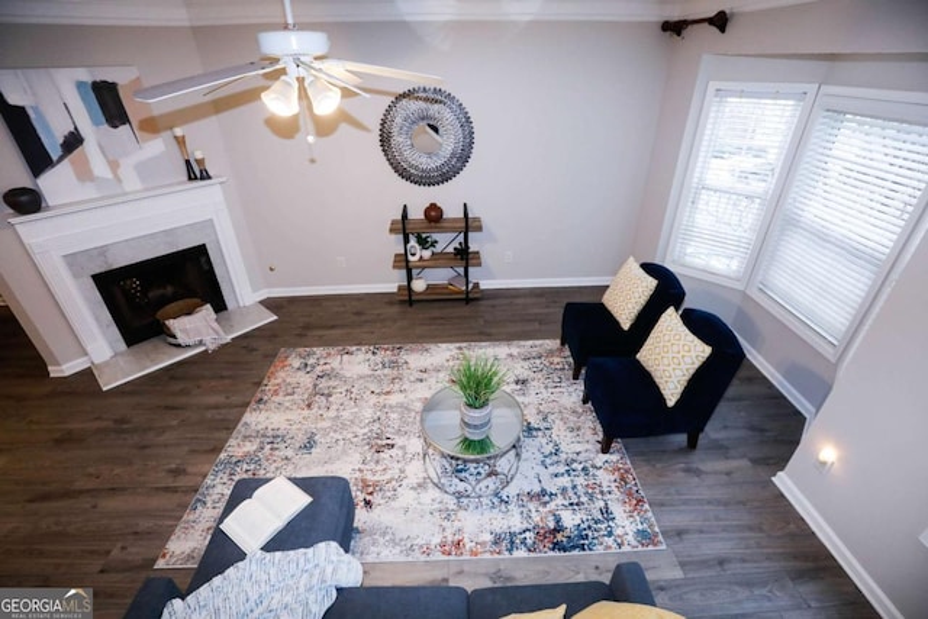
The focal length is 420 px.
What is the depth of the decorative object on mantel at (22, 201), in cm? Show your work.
Endpoints: (2, 201), (42, 201)
Actual span ≈ 31.2 cm
Span in pixels = 42 - 2 = 40 px
Distance = focal length · actual span / span in pixels = 420 · 31.2 / 40 = 327.6 cm
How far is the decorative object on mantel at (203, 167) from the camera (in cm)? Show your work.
Endpoints: (196, 150), (207, 180)
Actual span ≈ 31.3 cm
Span in pixels = √((207 - 196)² + (180 - 150)²) = 32 px
Distance = focal length · actual span / span in pixels = 420 · 31.3 / 32 = 410.8 cm
